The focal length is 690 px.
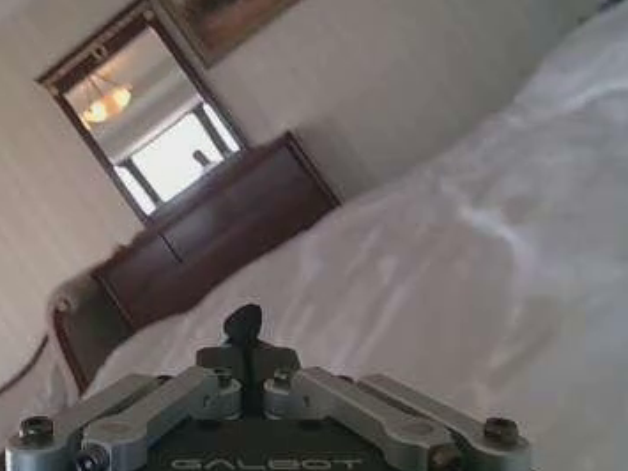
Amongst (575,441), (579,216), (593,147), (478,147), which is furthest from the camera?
(478,147)

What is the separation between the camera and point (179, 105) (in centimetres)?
352.2

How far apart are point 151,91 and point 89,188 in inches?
24.77

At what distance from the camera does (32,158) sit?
3600 millimetres

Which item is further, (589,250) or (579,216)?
(579,216)

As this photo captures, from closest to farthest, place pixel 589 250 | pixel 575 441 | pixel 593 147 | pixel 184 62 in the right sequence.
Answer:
pixel 575 441
pixel 589 250
pixel 593 147
pixel 184 62

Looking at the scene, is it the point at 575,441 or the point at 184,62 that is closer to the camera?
the point at 575,441

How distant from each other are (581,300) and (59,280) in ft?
11.710

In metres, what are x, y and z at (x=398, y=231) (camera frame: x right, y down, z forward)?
(0.122, -0.007, 1.060)

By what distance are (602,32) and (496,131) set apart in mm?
279

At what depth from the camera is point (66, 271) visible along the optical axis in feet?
12.089

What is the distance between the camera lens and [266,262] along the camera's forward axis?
1570mm

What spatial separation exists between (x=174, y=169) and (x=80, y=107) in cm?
60.3

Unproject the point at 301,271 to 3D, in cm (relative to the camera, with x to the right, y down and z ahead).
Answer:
(-2.5, 6.3, 123.7)

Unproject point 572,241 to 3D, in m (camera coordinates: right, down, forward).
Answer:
(0.203, 0.004, 0.591)

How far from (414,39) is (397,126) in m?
0.432

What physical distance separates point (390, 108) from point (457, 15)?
21.54 inches

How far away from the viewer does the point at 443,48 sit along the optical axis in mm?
3485

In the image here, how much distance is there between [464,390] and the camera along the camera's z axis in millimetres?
472

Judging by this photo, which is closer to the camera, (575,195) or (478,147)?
(575,195)

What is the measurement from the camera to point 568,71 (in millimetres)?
1172

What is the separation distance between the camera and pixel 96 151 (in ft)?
11.587

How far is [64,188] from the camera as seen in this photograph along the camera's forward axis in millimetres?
3623
